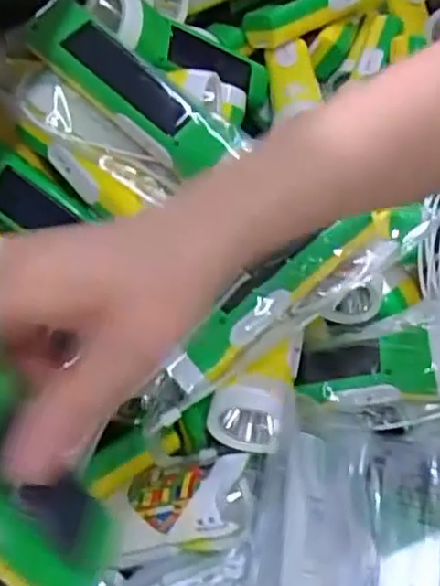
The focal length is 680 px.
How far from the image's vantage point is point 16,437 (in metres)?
0.243

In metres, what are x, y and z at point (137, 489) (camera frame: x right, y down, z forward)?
(-0.049, 0.125, 0.445)

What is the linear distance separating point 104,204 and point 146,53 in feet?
0.429

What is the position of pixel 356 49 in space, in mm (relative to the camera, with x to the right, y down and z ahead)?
(131, -230, 627)

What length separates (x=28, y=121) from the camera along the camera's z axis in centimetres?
44.4

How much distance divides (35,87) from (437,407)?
33.6 centimetres

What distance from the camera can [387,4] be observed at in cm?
67.3

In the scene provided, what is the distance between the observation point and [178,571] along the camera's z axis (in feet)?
1.427

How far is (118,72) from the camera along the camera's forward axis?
0.446 m

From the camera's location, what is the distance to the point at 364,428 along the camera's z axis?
1.459 ft

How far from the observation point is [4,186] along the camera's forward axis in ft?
1.547

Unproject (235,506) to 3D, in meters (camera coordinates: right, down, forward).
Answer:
(0.013, 0.140, 0.446)

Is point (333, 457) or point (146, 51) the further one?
point (146, 51)

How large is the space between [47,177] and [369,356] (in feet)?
0.821

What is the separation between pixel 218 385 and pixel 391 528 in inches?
5.73

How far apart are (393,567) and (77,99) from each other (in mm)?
362

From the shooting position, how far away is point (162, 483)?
1.443ft

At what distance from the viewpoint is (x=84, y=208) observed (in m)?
0.474

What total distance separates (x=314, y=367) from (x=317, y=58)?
1.096 feet

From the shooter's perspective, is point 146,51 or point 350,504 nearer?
point 350,504
